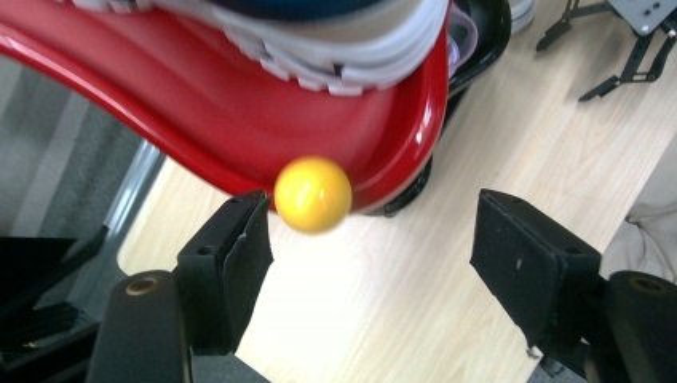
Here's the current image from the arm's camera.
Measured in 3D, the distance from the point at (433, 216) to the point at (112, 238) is 134 cm.
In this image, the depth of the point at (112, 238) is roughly 133 cm.
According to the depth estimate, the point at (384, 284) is 47 cm from the camera.
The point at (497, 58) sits 36 cm from the camera.
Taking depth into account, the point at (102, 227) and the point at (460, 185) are 140 cm apart.
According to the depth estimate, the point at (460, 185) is 45 cm from the camera.
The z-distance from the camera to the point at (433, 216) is 46 cm.
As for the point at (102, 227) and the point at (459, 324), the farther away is the point at (102, 227).
